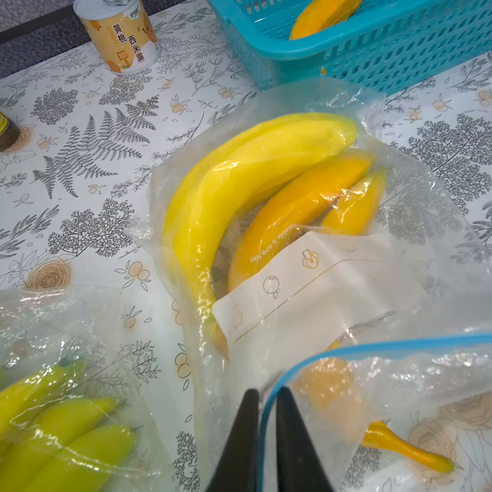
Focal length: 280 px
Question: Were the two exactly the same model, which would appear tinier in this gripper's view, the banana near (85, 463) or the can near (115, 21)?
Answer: the can

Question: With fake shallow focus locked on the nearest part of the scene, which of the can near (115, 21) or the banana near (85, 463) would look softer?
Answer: the can

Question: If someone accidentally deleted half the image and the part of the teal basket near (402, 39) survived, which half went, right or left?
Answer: left

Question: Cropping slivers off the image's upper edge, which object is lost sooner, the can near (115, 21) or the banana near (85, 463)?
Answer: the can

